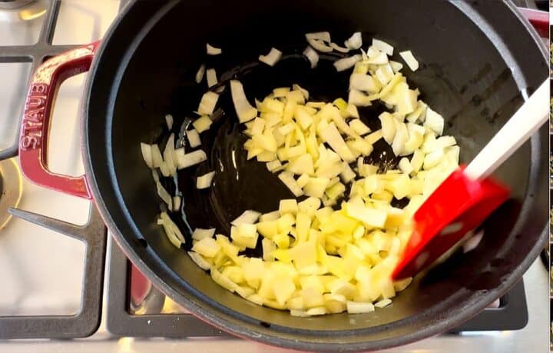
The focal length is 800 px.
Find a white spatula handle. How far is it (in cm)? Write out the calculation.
Location: (512, 134)
Endpoints: (471, 178), (548, 79)
Apparent span = sqrt((548 - 471)**2 + (178 - 79)**2) = 125 px
True span ~ 6.5 cm
Distance from the camera = focal length * true span / apparent span = 800 * 6.5 / 125 = 41.6 cm
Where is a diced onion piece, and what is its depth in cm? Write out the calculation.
Location: (241, 102)
Endpoints: (232, 80), (249, 120)
Apparent span = sqrt((249 - 232)**2 + (120 - 80)**2) = 43 px
True span ~ 3.2 cm
Distance from the camera = focal length * true span / apparent span = 800 * 3.2 / 43 = 59.5 cm
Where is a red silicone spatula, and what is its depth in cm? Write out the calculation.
Location: (470, 191)
Endpoints: (398, 278), (548, 80)
Apparent span = sqrt((548 - 398)**2 + (278 - 80)**2) = 248 px
True span ~ 14.3 cm
Distance from the camera = focal length * true span / apparent span = 800 * 14.3 / 248 = 46.1 cm
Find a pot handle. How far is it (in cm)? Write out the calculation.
Location: (42, 119)
Endpoints: (42, 185), (59, 54)
Apparent span = sqrt((59 - 42)**2 + (185 - 54)**2) = 132 px
True span ~ 7.6 cm
Distance from the camera = focal length * true span / apparent span = 800 * 7.6 / 132 = 46.1 cm
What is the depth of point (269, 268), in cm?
51.7
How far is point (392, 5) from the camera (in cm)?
56.1
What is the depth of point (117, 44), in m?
0.487
